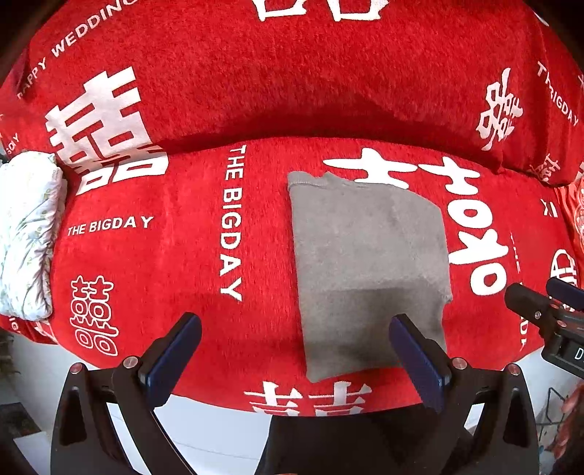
**camera to the grey garment at [369, 263] distance pls
(Unit: centimeters) Tell me briefly.**
Depth: 28.8 cm.

**Compute the depth of the point at [131, 119] in camera coordinates. (Unit: centimeters) Tell me briefly.**
31.7 cm, roughly.

**What is the Euclidean distance between the grey garment at [369, 263] and the red blanket at [183, 256] in centimeters? Answer in a sentence.**
It comes to 30.7 cm.

